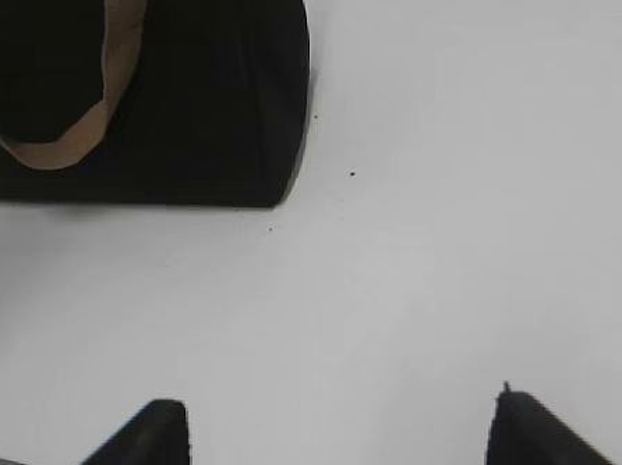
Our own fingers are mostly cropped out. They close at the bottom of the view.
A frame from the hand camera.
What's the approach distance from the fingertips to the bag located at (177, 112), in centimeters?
31.4 cm.
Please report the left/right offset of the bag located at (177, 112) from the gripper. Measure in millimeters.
Left: 89 mm.
